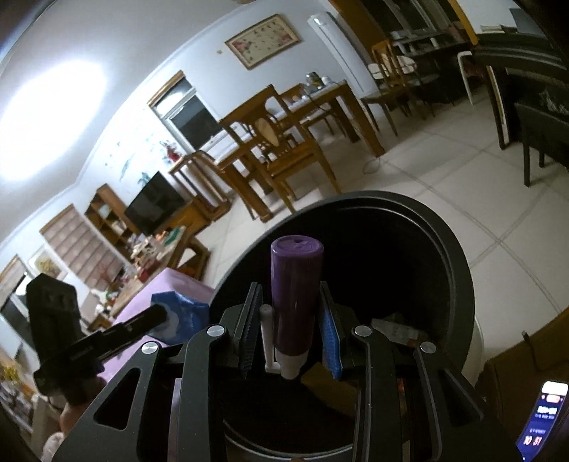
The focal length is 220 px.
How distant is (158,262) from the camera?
6.229ft

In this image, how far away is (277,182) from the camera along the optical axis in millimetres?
1620

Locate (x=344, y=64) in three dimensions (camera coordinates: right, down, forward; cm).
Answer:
(86.4, -261.4, 244.0)

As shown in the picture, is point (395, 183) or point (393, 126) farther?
point (393, 126)

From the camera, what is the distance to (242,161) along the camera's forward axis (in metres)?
2.568

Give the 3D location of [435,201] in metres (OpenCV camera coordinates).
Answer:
(0.917, -0.231, 1.125)

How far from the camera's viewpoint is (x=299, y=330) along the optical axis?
0.108 metres

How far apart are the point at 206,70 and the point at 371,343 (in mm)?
3981

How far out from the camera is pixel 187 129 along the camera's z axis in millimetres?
3185

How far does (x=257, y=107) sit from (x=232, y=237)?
5.070ft

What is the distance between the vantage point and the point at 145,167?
3.325 metres

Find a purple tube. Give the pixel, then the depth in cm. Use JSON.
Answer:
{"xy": [295, 299], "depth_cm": 10.1}

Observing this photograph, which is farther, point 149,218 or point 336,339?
point 149,218

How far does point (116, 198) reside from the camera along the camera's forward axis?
3.438m

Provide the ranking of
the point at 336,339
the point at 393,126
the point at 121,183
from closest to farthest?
the point at 336,339 < the point at 393,126 < the point at 121,183

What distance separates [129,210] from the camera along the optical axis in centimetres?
339.8

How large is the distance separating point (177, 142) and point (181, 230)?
1.927 meters

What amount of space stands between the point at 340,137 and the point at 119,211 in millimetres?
4223
